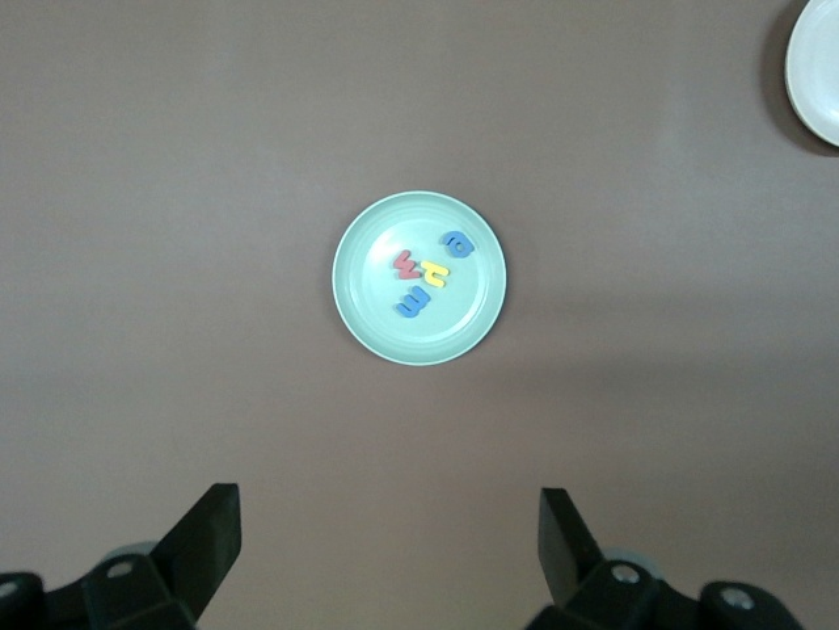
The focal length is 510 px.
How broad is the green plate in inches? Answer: 7.9 inches
